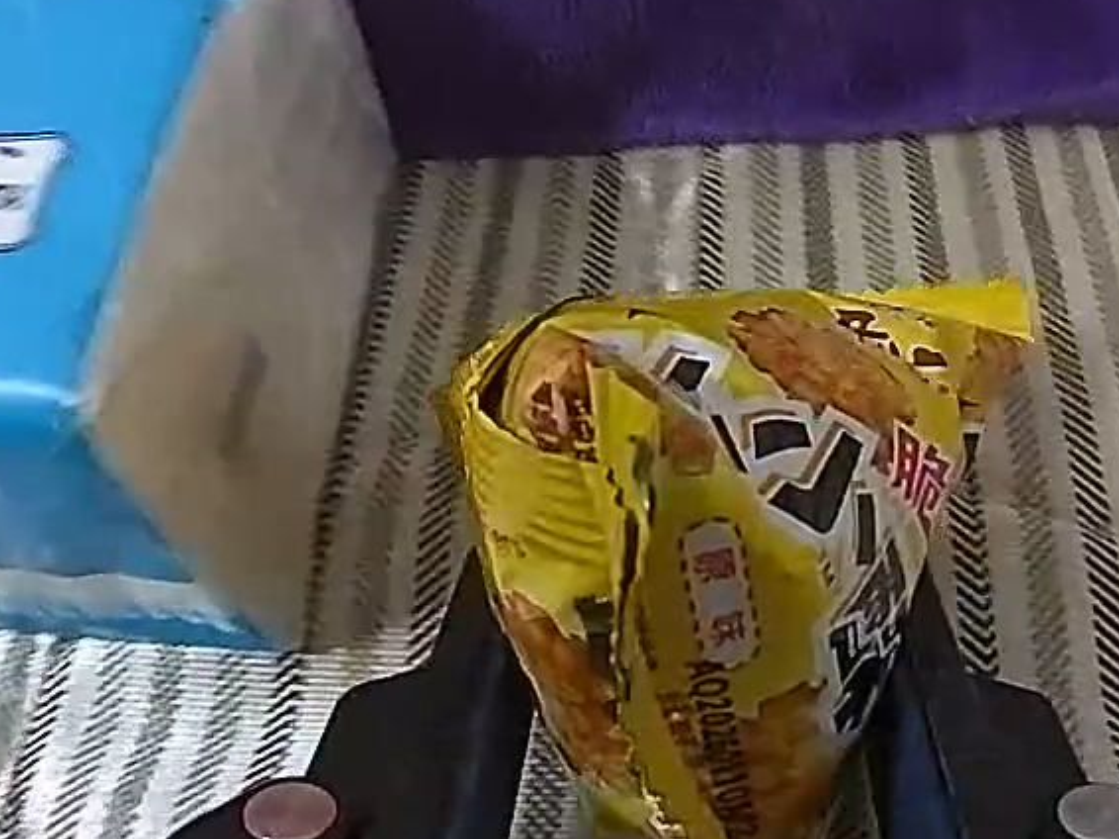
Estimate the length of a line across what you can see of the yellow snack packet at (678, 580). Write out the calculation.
True size ≈ 3.5 cm
Opposite edges: (471, 498), (888, 663)
Size in the image = √((888 - 471)² + (663 - 498)²) = 448 px
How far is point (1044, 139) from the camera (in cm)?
18.5
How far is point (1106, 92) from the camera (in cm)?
18.4
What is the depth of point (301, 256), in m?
0.142
